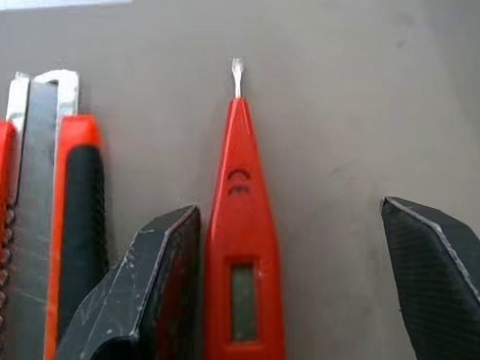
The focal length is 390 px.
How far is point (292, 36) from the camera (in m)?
0.129
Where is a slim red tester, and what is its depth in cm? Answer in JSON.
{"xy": [240, 285], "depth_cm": 8.2}
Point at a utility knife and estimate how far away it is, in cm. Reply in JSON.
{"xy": [27, 256], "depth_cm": 9.1}
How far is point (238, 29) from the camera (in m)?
0.129
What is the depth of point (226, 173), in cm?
10.2
